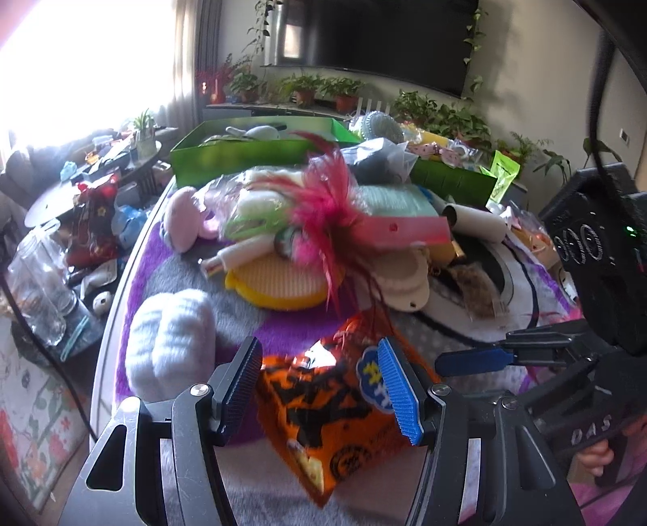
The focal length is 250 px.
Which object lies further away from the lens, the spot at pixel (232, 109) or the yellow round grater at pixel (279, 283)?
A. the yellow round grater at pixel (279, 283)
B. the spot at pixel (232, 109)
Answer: B
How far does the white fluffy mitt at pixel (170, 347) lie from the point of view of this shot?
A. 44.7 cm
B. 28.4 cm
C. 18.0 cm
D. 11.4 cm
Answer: D
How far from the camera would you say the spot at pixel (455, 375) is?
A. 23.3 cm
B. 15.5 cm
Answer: B
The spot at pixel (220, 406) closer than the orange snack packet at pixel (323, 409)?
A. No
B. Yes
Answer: B
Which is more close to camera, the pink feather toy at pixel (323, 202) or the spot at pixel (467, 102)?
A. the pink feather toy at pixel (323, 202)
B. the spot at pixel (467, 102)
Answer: A
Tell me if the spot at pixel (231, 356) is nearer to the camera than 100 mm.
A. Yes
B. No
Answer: B
